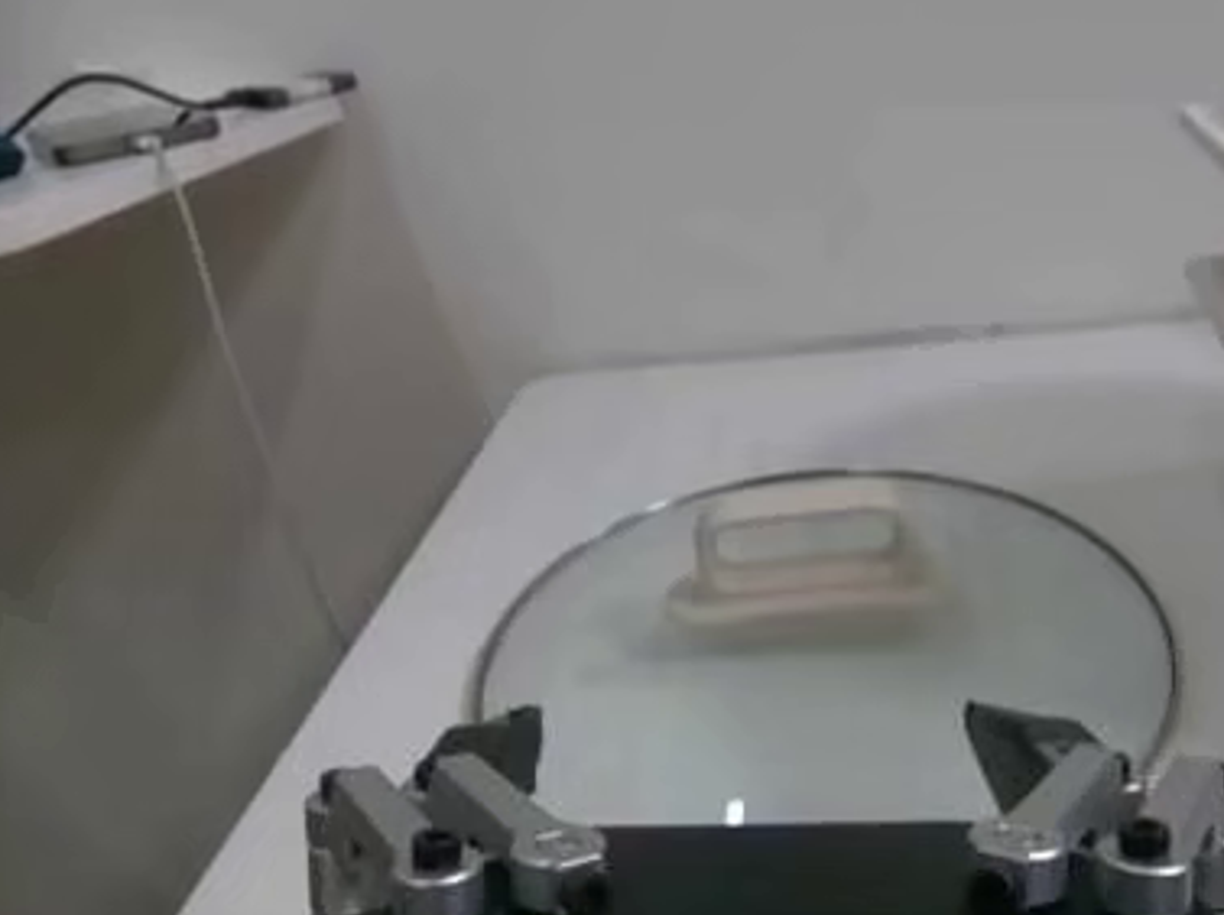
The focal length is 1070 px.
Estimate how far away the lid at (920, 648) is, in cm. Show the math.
Real span ≈ 28.4 cm
Opposite edges: (485, 648), (1173, 648)
Span in the image = 1173 - 485 = 688 px
Depth = focal length · real span / span in the image = 1070 · 28.4 / 688 = 44.2 cm
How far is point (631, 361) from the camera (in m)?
0.766
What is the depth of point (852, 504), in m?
0.412
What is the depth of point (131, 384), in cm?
82.9
